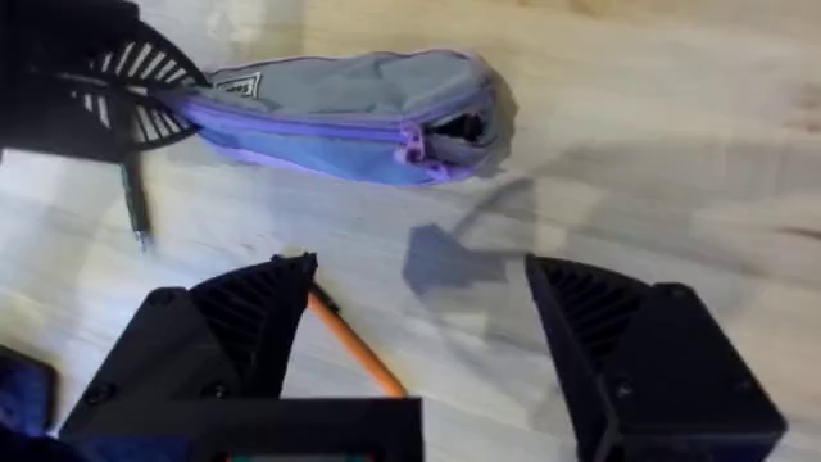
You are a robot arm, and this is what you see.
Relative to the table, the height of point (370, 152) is 85 millimetres.
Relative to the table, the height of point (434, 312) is 0 millimetres.
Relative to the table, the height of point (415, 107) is 83 millimetres.
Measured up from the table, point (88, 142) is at 126 millimetres.
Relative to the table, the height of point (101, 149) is 121 millimetres.
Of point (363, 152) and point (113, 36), point (113, 36) is higher.
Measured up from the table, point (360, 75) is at 61 millimetres.
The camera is 328 millimetres above the table.
